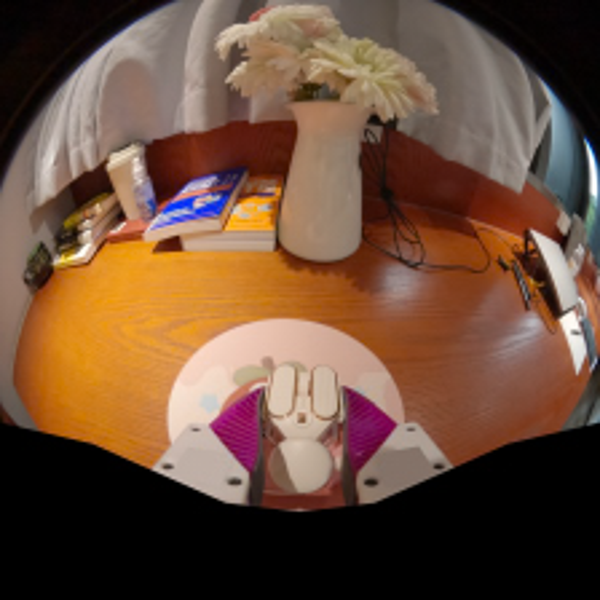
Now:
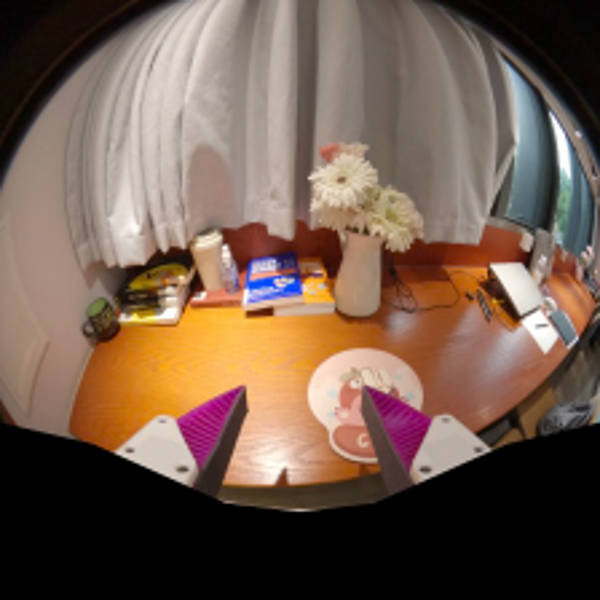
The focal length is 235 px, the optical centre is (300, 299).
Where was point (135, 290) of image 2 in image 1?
[66, 228]
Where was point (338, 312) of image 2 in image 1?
[282, 249]
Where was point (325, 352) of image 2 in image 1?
[233, 316]
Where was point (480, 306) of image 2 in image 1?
[517, 283]
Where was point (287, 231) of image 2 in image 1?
[201, 119]
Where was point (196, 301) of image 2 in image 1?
[112, 234]
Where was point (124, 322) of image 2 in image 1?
[55, 265]
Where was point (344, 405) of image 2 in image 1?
hidden
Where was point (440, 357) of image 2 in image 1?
[456, 360]
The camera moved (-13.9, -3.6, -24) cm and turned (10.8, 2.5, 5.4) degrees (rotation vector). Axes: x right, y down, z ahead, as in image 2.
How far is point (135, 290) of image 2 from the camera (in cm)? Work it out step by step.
Same point in image 1: (66, 228)
Lens distortion: too large to triangulate
Estimated depth ≈ 54.9 cm
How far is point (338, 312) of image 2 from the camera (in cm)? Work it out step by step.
Same point in image 1: (282, 249)
Lens distortion: small
With the camera's turn undone = (282, 249) rotated by (-10.8, -2.5, -5.4) degrees = (270, 296)
Shift in x = 270 − 338 = -68 px
Pixels from centre = 270 − 300 = -30 px
Depth = (focal length × move right − pixels from centre × move ahead) / shift = (235 × (-13.9) − (-30) × (-24)) / (-68) = (-3266.5 − 720) / (-68) = -3986.5 / (-68) = 58.6 cm
